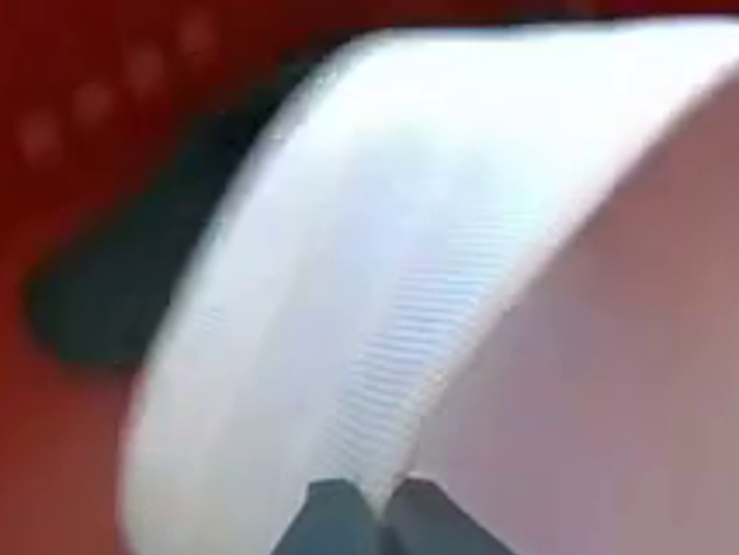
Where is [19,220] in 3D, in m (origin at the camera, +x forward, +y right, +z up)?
(0.578, -0.184, 0.030)

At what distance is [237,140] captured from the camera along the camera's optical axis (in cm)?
59.4

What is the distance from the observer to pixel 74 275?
558mm

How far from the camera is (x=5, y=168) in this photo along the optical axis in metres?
0.552

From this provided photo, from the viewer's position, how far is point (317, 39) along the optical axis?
25.29 inches

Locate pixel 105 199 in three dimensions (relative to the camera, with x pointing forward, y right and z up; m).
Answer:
(0.589, -0.140, 0.041)

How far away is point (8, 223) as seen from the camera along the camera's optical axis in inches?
22.63

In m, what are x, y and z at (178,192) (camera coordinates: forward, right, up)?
(0.574, -0.099, 0.043)

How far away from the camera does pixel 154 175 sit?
1.940 ft

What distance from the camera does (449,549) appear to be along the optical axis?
8.8 cm

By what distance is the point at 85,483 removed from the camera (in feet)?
1.665

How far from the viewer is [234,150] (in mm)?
590
